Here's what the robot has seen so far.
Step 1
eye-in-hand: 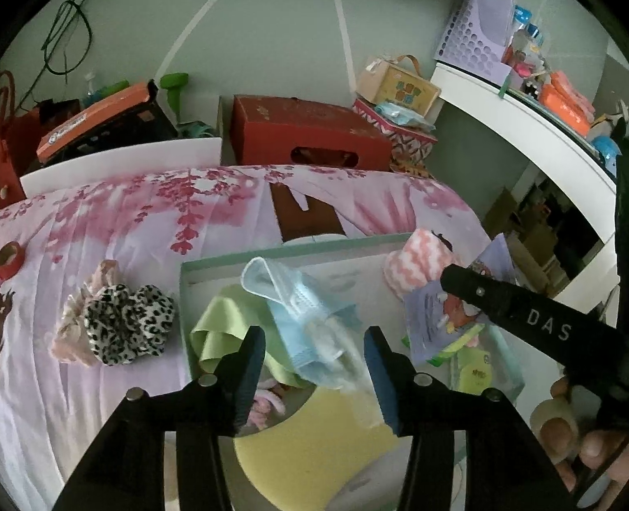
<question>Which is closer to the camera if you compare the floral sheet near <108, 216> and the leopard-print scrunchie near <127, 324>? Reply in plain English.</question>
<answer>Of the floral sheet near <108, 216> and the leopard-print scrunchie near <127, 324>, the shallower in depth is the leopard-print scrunchie.</answer>
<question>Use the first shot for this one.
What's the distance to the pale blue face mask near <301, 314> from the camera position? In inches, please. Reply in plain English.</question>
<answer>The distance from the camera to the pale blue face mask near <301, 314> comes out to 5.9 inches.</answer>
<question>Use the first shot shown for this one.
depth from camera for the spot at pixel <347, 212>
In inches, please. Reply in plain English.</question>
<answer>From where the picture was taken, the spot at pixel <347, 212> is about 13.1 inches away.</answer>
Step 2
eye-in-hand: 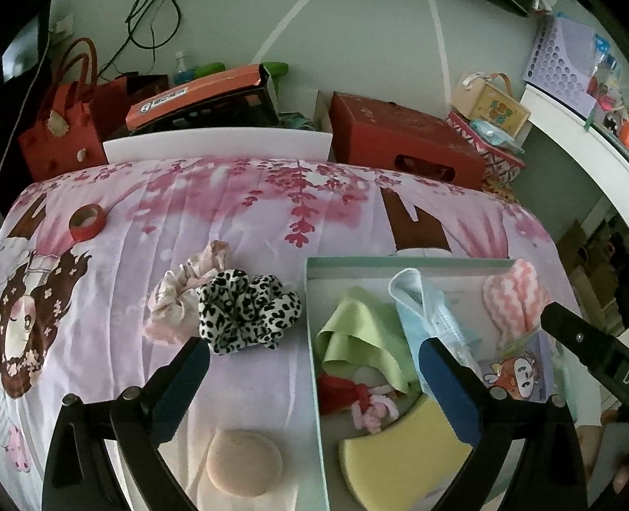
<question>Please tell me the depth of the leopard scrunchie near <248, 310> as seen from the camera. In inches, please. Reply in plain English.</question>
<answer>Measured from the camera, the leopard scrunchie near <248, 310> is 6.8 inches away.</answer>
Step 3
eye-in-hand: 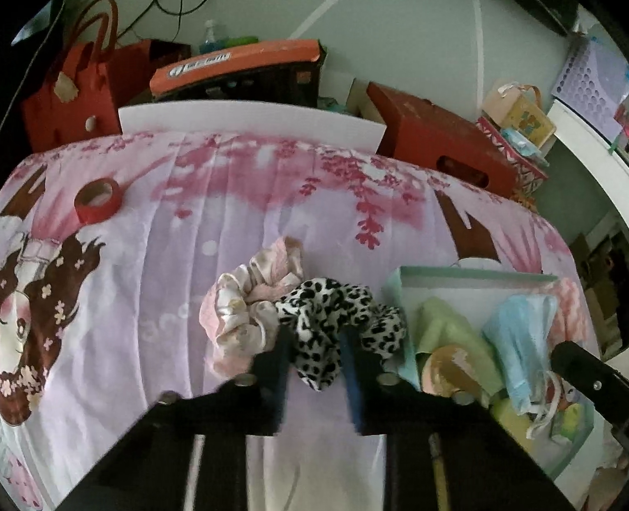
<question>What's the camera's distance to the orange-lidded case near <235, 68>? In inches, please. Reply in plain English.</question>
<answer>The estimated depth of the orange-lidded case near <235, 68> from the camera is 9.5 inches.</answer>
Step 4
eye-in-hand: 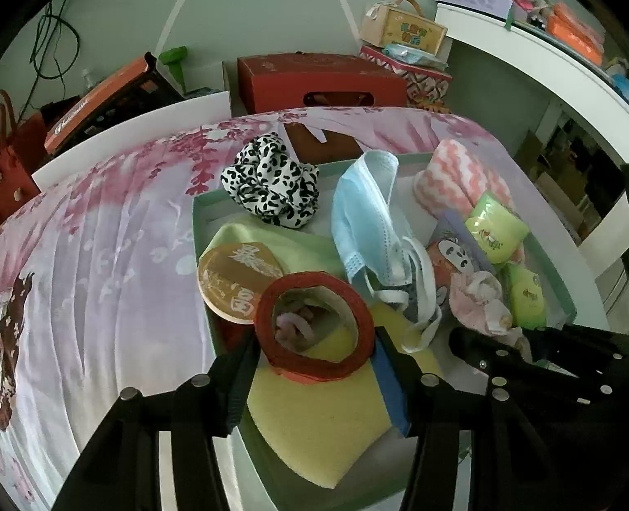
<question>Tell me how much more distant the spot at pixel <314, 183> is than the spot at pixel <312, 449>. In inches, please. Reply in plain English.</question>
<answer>The spot at pixel <314, 183> is farther from the camera than the spot at pixel <312, 449> by 3.4 inches.</answer>
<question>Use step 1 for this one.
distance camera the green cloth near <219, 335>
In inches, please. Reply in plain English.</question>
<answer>From the lens, the green cloth near <219, 335> is about 6.1 inches away.</answer>
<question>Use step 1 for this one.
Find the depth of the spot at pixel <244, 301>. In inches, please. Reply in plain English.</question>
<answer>The spot at pixel <244, 301> sits 6.8 inches from the camera.</answer>
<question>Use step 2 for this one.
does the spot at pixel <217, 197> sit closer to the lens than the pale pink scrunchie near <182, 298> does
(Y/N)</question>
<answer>N</answer>
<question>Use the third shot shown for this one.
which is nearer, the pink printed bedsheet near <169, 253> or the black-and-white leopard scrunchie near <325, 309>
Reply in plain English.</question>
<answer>Comparing the pink printed bedsheet near <169, 253> with the black-and-white leopard scrunchie near <325, 309>, the nearer to the camera is the black-and-white leopard scrunchie.</answer>
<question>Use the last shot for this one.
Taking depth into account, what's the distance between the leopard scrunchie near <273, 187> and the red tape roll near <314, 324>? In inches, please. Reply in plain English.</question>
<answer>The red tape roll near <314, 324> lies at a distance from the leopard scrunchie near <273, 187> of about 3.7 inches.</answer>
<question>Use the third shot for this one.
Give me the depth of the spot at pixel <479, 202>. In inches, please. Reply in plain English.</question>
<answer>In camera coordinates, the spot at pixel <479, 202> has a depth of 12.6 inches.</answer>
